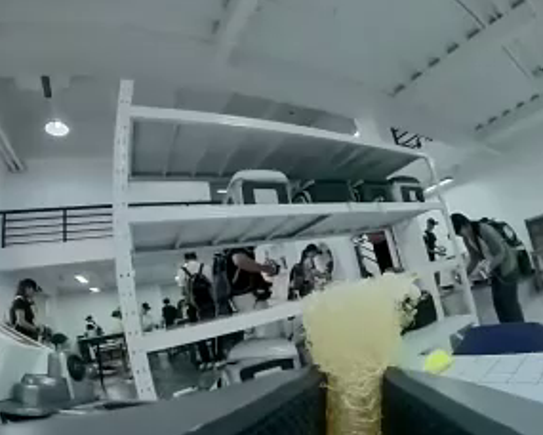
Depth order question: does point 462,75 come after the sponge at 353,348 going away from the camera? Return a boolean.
True

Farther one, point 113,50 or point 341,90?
point 341,90

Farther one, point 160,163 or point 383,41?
point 383,41

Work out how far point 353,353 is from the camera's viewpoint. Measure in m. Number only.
0.09

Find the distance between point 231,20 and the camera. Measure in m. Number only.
1.71

